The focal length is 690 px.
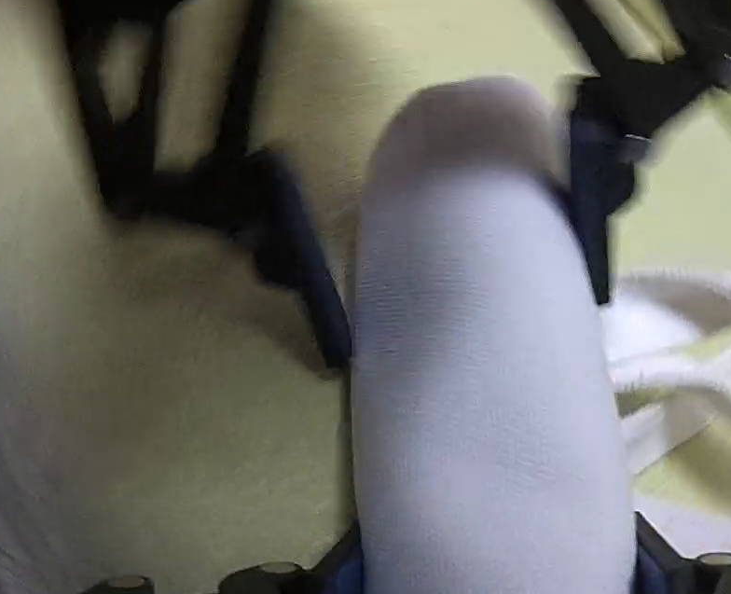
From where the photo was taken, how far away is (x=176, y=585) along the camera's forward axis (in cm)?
14.1

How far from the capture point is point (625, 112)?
6.11 inches

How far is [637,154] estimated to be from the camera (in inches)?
6.49

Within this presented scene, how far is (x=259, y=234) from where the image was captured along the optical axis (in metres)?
0.158

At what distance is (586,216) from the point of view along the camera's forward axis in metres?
0.174

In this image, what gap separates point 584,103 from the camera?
6.31 inches

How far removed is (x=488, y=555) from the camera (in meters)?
0.107

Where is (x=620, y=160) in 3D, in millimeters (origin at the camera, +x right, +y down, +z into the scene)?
(64, -36, 167)

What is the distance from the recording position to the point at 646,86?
0.503 feet

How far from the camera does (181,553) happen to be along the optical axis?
0.477 ft

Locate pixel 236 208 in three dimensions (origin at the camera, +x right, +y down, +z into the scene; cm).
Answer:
(-2.9, -2.0, 15.0)

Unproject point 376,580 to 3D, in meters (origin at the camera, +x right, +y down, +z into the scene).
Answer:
(0.001, 0.049, 0.113)
